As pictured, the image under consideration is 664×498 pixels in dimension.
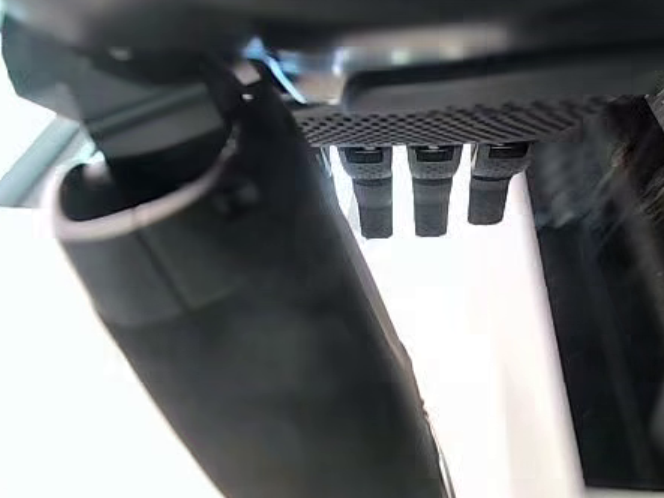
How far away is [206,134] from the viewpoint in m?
0.053

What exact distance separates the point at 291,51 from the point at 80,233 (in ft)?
0.097

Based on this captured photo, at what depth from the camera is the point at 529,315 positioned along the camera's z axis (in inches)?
10.38

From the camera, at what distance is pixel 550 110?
7.1cm

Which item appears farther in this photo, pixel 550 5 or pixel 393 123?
pixel 393 123

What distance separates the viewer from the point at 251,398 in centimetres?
6.1

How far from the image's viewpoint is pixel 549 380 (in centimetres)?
23.6

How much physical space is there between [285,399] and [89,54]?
0.045m

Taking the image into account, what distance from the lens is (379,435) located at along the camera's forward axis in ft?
0.221

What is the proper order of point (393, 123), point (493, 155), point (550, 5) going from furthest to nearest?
1. point (493, 155)
2. point (393, 123)
3. point (550, 5)

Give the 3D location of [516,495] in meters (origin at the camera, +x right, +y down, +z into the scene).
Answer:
(0.087, 0.118, 0.203)

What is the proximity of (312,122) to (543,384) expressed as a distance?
0.715 ft

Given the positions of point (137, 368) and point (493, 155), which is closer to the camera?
point (137, 368)

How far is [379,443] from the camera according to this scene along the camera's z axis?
0.068 m

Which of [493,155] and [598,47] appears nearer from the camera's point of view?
[598,47]

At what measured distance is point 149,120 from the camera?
0.176 ft

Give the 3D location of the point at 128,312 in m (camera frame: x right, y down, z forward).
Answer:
(-0.023, 0.007, 0.056)

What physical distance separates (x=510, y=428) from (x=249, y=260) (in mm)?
218

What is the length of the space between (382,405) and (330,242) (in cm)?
2.6

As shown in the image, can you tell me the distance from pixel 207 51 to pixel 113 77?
0.034ft

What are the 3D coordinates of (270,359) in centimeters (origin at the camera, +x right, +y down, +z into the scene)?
(-0.8, 1.4, 5.9)

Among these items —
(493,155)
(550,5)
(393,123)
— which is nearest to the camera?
(550,5)

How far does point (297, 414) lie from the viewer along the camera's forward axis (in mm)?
62
